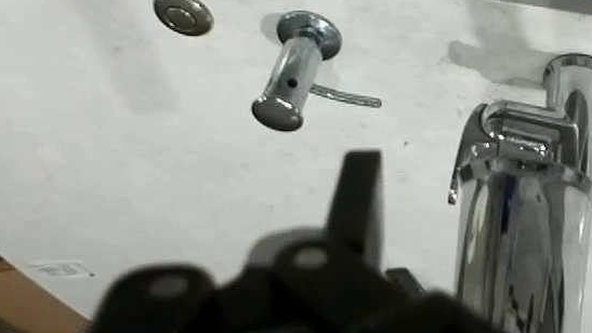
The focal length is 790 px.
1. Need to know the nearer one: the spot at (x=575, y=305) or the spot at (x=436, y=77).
spot at (x=575, y=305)
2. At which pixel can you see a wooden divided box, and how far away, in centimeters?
Wooden divided box not visible
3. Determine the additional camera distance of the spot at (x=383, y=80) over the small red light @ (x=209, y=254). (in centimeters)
Small red light not found
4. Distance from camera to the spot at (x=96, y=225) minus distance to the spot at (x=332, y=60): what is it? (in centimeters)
41.1
